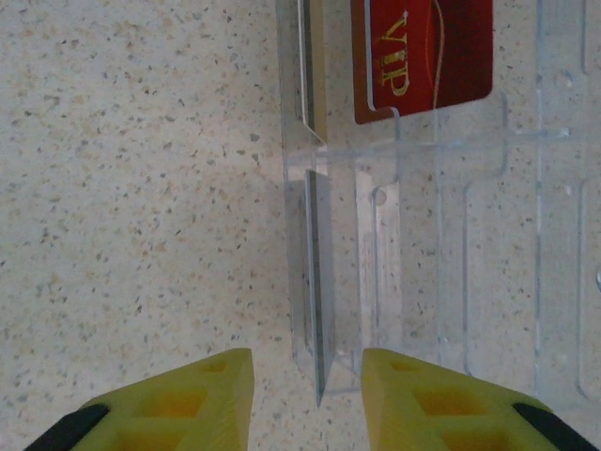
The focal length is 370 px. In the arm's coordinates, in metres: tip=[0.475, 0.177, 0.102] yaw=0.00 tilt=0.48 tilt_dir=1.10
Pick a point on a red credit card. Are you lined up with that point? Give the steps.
Red credit card: pixel (423, 56)
Where the gripper would land: (265, 297)
Offset right in the picture ~ 0.050 m
Offset up in the picture ~ 0.093 m
Picture right, in the arm's axes = (cos(yaw), sin(yaw)) = (cos(0.00), sin(0.00)) = (1.000, 0.000)
Picture up, in the arm's axes = (-sin(yaw), cos(yaw)) = (0.000, 1.000)
Move = offset right * picture right + offset up * picture up = 0.050 * (1.000, 0.000) + 0.093 * (0.000, 1.000) = (0.050, 0.093) m
Target = tip + move = (0.475, 0.177) + (0.050, 0.093) = (0.525, 0.270) m
Length of the move = sqrt(0.050**2 + 0.093**2) = 0.106 m
Lined up (within 0.02 m)? 0.106 >= 0.02, so no
